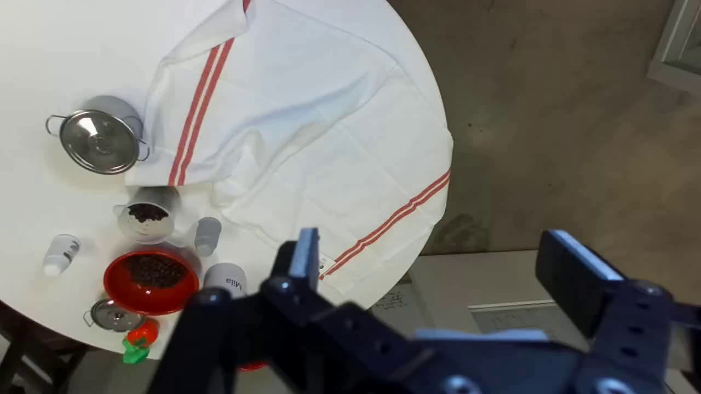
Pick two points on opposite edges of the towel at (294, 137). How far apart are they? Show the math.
Physical span ~ 57.7 cm
Opposite edges: (159, 67), (442, 213)
Span in the image = sqrt((442 - 159)**2 + (213 - 67)**2) = 318 px
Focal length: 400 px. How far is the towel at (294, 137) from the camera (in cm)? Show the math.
Distance from the camera = focal length * physical span / span in the image = 400 * 57.7 / 318 = 72.6 cm
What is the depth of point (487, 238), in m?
1.975
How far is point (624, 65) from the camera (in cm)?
156.9
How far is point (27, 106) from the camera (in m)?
0.594
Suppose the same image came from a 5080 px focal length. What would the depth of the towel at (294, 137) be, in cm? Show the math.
Distance from the camera = focal length * physical span / span in the image = 5080 * 57.7 / 318 = 921.7 cm
